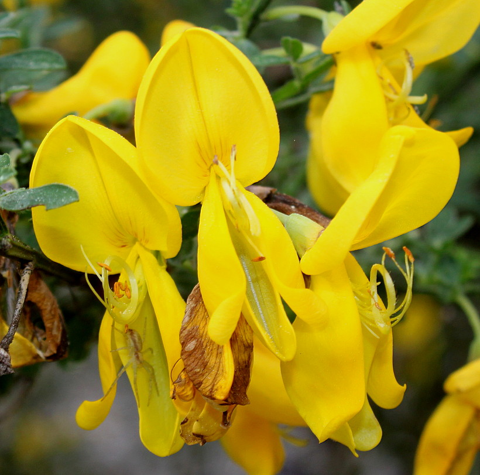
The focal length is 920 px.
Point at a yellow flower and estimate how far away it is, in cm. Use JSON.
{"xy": [114, 249], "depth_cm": 9.4}
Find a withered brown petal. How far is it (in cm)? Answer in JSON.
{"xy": [215, 355], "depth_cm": 8.3}
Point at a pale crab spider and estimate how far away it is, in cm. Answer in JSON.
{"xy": [135, 361], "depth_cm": 9.1}
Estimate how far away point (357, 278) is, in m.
0.090
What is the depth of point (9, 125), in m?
0.115
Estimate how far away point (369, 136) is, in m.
0.102
